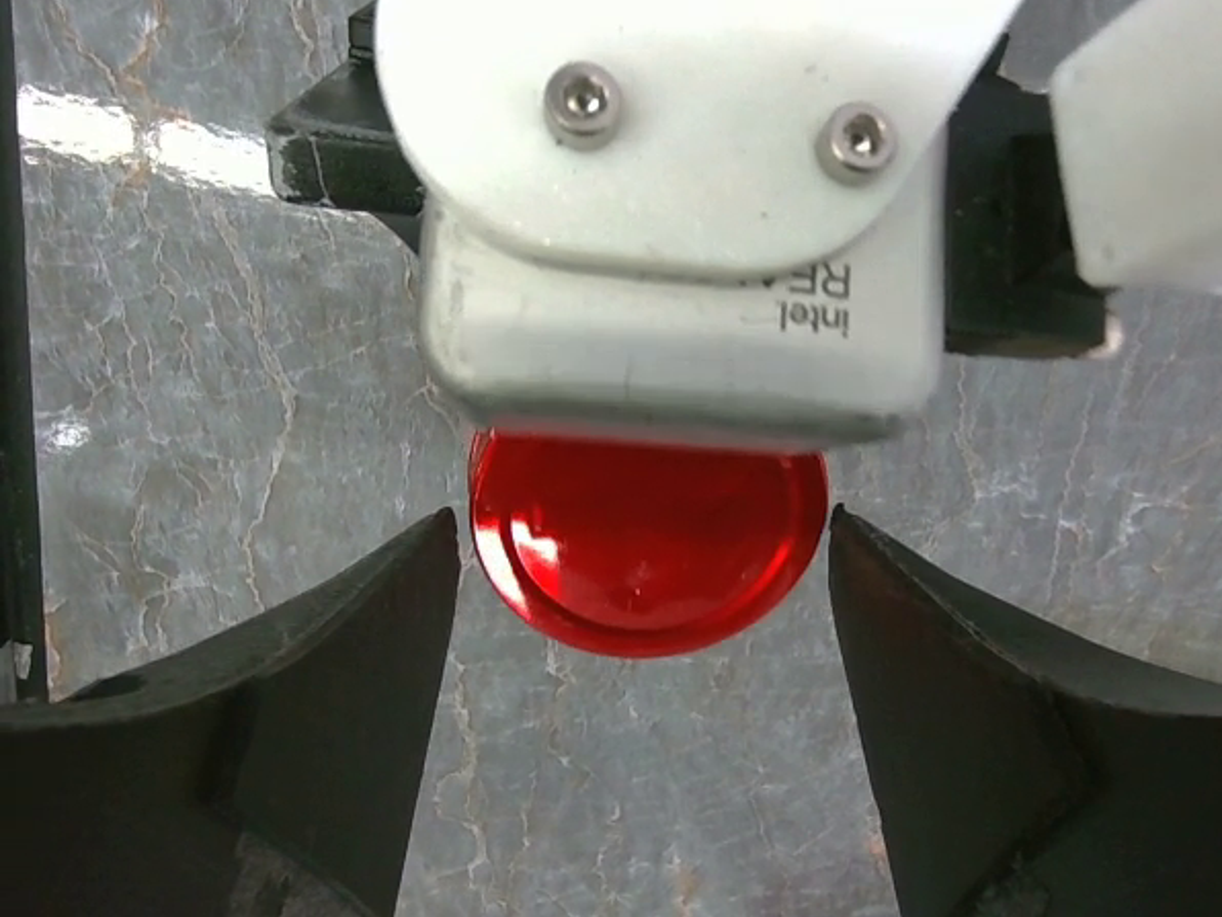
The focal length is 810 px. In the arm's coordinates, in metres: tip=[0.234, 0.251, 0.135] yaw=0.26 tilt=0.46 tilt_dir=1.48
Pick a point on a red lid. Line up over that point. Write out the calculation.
Red lid: pixel (636, 550)
Going straight down, the gripper lands at: (642, 540)
Offset right in the image: about -0.001 m
Offset up in the image: about 0.002 m
Image right, in the arm's axes = (cos(yaw), sin(yaw)) = (cos(0.26), sin(0.26)) = (0.966, 0.257)
Image up, in the arm's axes = (-sin(yaw), cos(yaw)) = (-0.257, 0.966)
Move = offset right * image right + offset up * image up = -0.001 * (0.966, 0.257) + 0.002 * (-0.257, 0.966) = (-0.001, 0.002) m
Target = tip + move = (0.234, 0.251) + (-0.001, 0.002) = (0.233, 0.253) m
Distance to move = sqrt((-0.001)^2 + 0.002^2) = 0.002 m
Lined up before the move (within 0.02 m)? 0.002 < 0.02, so yes
